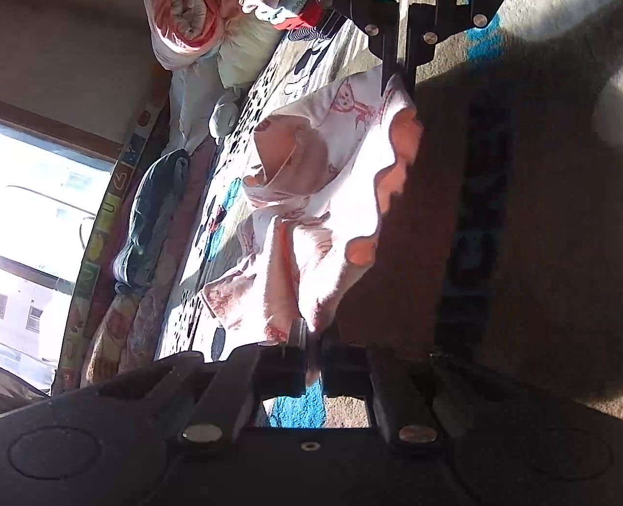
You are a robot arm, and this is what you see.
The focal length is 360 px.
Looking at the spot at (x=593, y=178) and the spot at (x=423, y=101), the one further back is the spot at (x=423, y=101).
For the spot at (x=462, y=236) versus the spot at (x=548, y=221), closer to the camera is the spot at (x=548, y=221).
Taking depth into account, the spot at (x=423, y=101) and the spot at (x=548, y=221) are 149 mm apart.
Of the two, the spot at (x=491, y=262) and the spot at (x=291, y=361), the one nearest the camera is the spot at (x=291, y=361).
